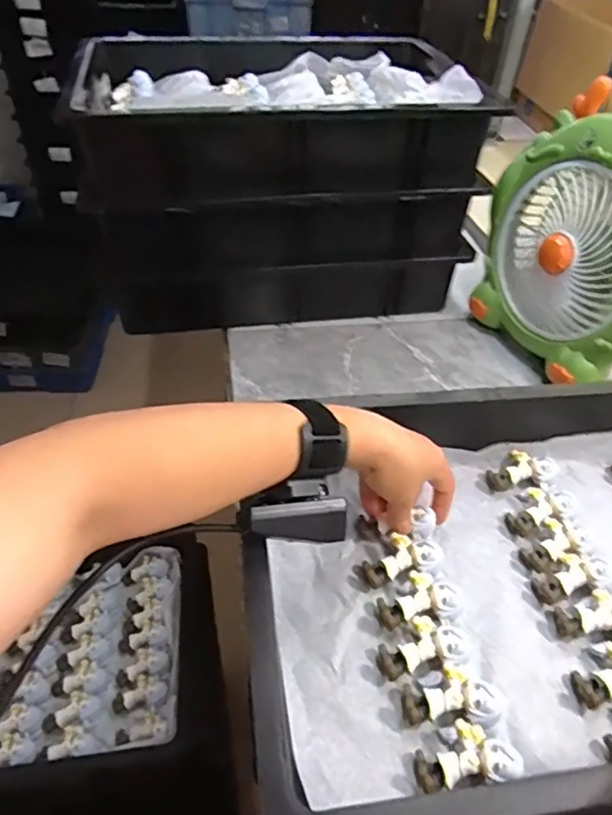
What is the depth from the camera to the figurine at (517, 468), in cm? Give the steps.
Opposite edges: (484, 479), (557, 465)
Real size across the view ≈ 7.0 cm
Apparent size = √((557 − 484)² + (479 − 465)²) = 74 px
Focal length ≈ 580 px
Distance = focal length × real size / apparent size = 580 × 7.0 / 74 = 54.9 cm
